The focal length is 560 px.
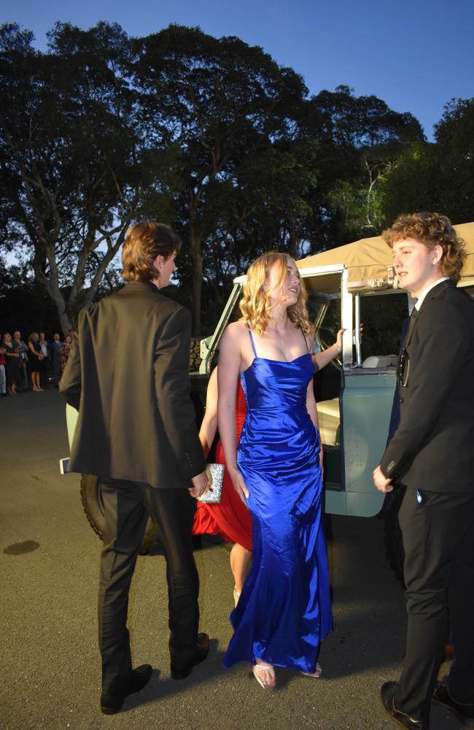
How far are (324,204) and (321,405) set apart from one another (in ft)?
101

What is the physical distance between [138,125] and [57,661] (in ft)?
95.4

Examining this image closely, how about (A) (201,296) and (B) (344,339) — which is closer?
(B) (344,339)

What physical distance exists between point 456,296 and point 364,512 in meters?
1.81

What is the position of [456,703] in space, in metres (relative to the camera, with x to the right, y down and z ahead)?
(0.93, 1.44, 2.37)

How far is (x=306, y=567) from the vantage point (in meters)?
2.65

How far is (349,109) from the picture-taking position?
1267 inches

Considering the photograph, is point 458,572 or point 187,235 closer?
point 458,572

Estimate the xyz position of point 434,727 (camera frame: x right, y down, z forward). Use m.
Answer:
(0.83, 1.53, 2.35)

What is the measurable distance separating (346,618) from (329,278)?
245cm

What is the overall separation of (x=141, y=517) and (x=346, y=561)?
2112 millimetres

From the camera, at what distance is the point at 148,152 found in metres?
25.8

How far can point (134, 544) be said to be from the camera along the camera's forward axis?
2479 millimetres

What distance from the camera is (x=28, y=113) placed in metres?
25.7

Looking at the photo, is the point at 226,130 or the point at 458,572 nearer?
the point at 458,572

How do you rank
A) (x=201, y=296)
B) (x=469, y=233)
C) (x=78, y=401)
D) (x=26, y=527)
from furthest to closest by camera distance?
(x=201, y=296) > (x=26, y=527) > (x=469, y=233) > (x=78, y=401)

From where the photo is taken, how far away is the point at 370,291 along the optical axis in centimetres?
368

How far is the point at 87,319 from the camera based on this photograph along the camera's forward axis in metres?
2.43

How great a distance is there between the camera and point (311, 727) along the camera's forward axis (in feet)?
7.69

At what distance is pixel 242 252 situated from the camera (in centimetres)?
3603

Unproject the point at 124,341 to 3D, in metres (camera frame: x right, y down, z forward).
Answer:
(-0.48, -0.10, 2.36)

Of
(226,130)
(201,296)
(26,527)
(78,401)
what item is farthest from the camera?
(201,296)

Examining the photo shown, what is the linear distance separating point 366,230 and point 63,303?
1440 cm
